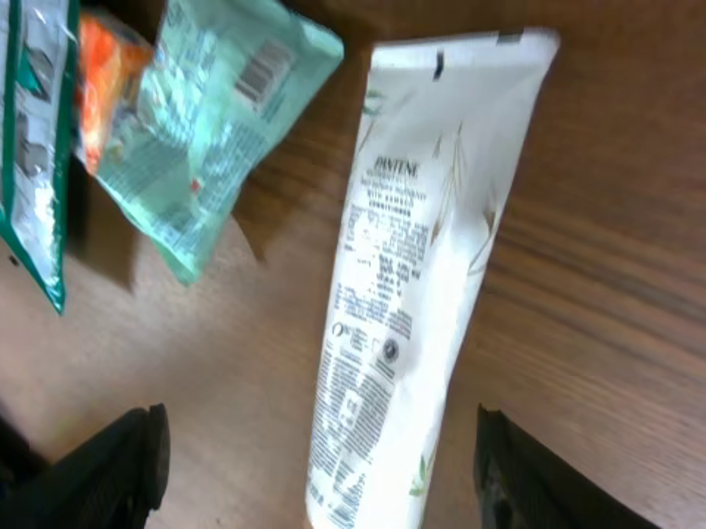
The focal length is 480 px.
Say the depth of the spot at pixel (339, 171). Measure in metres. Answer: 0.203 metres
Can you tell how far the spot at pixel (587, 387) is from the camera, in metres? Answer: 0.175 metres
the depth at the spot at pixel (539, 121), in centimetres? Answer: 16.5 centimetres
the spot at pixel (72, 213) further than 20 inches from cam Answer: No
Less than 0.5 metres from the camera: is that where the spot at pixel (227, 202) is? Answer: Yes
